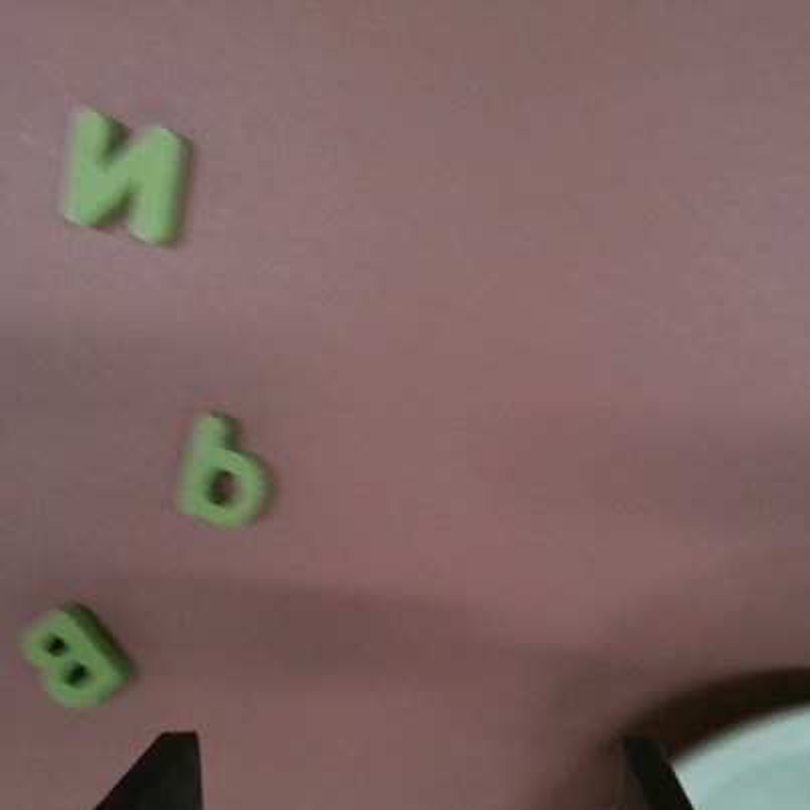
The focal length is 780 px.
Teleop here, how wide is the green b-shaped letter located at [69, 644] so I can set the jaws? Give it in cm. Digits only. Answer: 3.3
